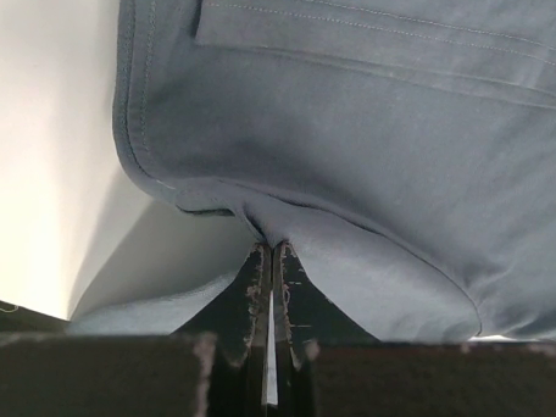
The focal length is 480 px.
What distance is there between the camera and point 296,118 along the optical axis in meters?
0.21

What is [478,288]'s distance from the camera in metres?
0.29

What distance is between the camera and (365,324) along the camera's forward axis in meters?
0.28

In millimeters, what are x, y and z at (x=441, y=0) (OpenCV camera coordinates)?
(68, -87, 198)

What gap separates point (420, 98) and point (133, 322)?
0.17 metres

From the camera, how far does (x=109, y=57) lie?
0.18 metres

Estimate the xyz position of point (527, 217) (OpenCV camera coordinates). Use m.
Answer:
(0.141, 0.005, 0.271)

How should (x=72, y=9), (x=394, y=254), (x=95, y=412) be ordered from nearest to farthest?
(x=95, y=412)
(x=72, y=9)
(x=394, y=254)

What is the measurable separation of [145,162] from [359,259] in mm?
113

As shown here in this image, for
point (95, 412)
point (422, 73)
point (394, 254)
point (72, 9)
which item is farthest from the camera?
point (394, 254)

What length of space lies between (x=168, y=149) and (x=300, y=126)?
0.06 m

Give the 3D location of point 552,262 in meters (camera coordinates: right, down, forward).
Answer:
(0.169, 0.033, 0.296)

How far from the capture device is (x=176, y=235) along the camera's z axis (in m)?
0.23

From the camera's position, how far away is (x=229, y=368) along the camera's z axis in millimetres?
44

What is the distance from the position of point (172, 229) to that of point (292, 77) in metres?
0.09

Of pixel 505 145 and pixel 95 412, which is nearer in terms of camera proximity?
pixel 95 412

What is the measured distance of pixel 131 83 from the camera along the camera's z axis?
18.2 centimetres

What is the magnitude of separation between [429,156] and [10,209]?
0.635ft

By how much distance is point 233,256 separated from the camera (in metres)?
0.24

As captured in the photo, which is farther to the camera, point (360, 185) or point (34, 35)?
point (360, 185)

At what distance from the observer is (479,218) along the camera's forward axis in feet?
0.86

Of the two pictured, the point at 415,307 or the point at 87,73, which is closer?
the point at 87,73

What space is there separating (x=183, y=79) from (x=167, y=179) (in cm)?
4.2
